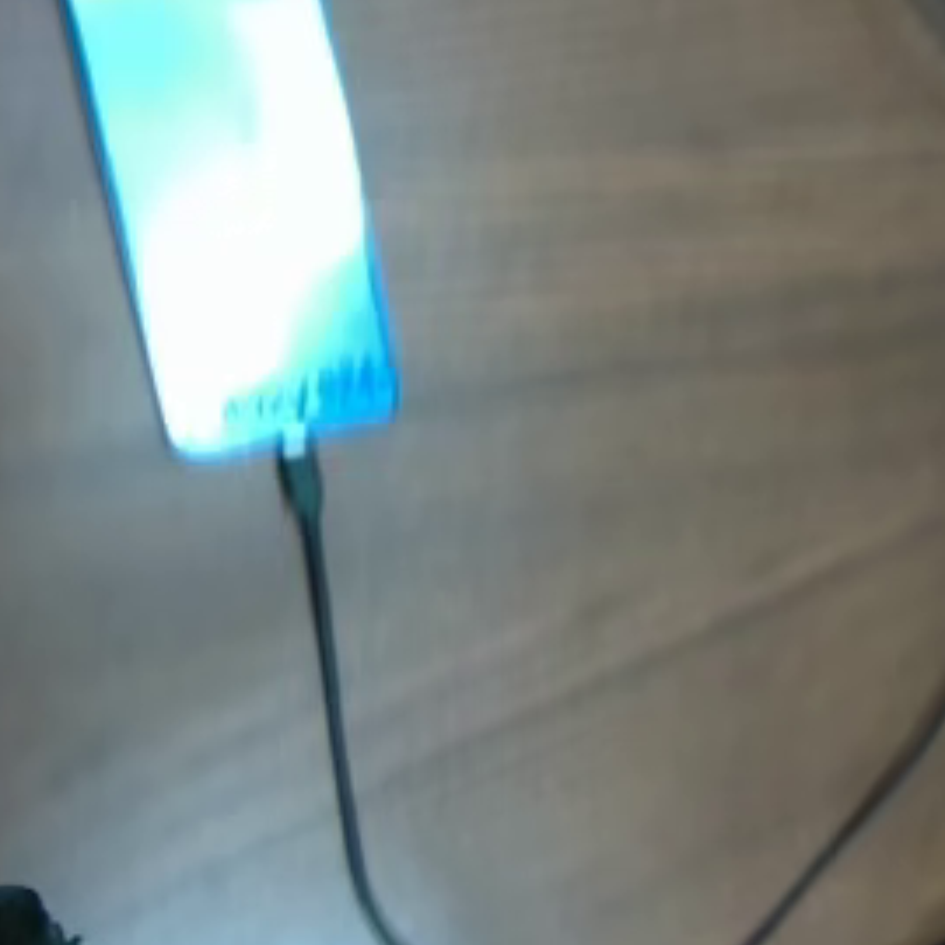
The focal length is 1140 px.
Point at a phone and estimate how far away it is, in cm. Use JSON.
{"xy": [197, 8], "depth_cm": 34.4}
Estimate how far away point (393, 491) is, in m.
0.399
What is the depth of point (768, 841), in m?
0.492
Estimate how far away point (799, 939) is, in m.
0.506
